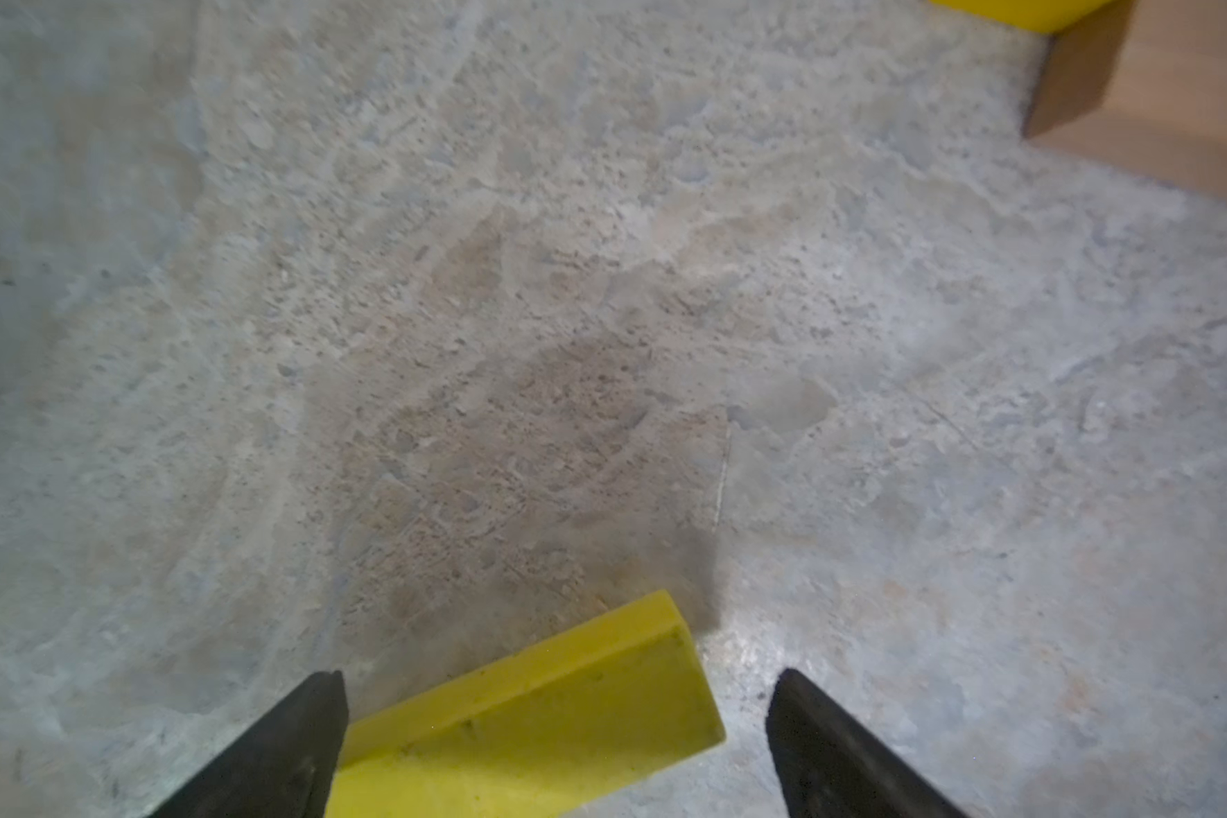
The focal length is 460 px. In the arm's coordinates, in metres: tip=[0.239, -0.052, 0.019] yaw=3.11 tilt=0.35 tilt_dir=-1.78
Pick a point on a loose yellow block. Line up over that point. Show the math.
Loose yellow block: at (527, 728)
Spot straight below the gripper: (556, 684)
Error right in the picture ≈ -0.006 m
Error up in the picture ≈ -0.005 m
Picture right, in the arm's axes = (cos(yaw), sin(yaw)) = (cos(3.11), sin(3.11)) = (-1.000, 0.032)
Picture up, in the arm's axes = (-sin(yaw), cos(yaw)) = (-0.032, -1.000)
Move = error right × picture right + error up × picture up = -0.006 × (-1.000, 0.032) + (-0.005) × (-0.032, -1.000) = (0.006, 0.005) m
Target = tip + move = (0.239, -0.052) + (0.006, 0.005) = (0.245, -0.047) m
Length of the move = √(0.006² + 0.005²) = 0.008 m
Already lined up (within 0.02 m)? 0.008 < 0.02, so yes
